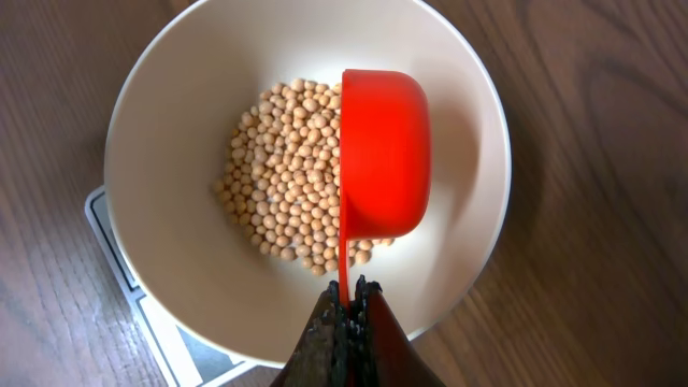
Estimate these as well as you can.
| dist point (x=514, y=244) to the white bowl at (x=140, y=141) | 9 in |
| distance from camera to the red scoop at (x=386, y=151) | 4 in |
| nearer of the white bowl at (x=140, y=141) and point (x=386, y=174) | point (x=386, y=174) |
